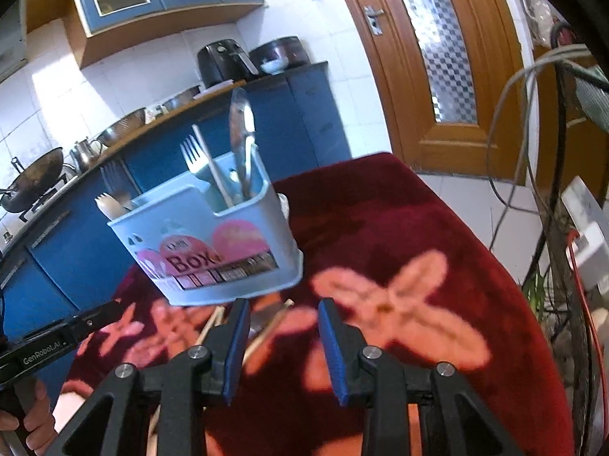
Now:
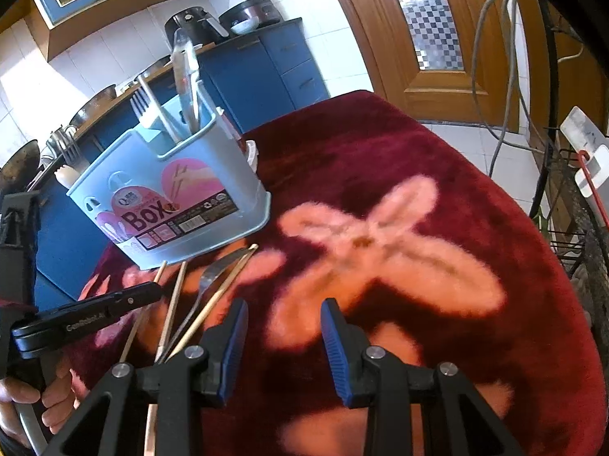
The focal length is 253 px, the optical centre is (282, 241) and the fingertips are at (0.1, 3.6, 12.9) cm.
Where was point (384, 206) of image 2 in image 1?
[403, 277]
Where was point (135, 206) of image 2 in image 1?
[183, 252]
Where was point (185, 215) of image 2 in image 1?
[228, 266]
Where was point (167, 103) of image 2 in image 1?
[219, 157]
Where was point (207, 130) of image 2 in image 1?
[262, 197]
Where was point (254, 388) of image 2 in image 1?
[292, 421]
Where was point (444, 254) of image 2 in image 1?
[448, 322]
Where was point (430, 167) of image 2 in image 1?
[444, 243]
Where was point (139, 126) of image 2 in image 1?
[192, 175]
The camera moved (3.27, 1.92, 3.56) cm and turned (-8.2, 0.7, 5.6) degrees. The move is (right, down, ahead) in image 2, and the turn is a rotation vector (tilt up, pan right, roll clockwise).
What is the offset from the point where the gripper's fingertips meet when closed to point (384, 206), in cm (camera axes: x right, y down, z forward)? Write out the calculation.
Match in image 1: (403, 277)
Lens distortion: too large to triangulate
Depth ≈ 18.7 cm
Right of the camera ≈ 8.1 cm
Down from the camera ≈ -2.8 cm
Offset = (right, down, depth) − fingertips = (8.1, -2.8, 18.7) − (0.1, 3.6, 12.9) = (8.0, -6.4, 5.8) cm
Between the fingers? no
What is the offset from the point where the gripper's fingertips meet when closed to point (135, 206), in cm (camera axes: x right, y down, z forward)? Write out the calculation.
Match in image 1: (183, 252)
Lens distortion: too large to triangulate
Depth ≈ 20.8 cm
Right of the camera ≈ -13.9 cm
Down from the camera ≈ -3.3 cm
Offset = (right, down, depth) − fingertips = (-13.9, -3.3, 20.8) − (0.1, 3.6, 12.9) = (-14.0, -6.9, 7.9) cm
Between the fingers? no
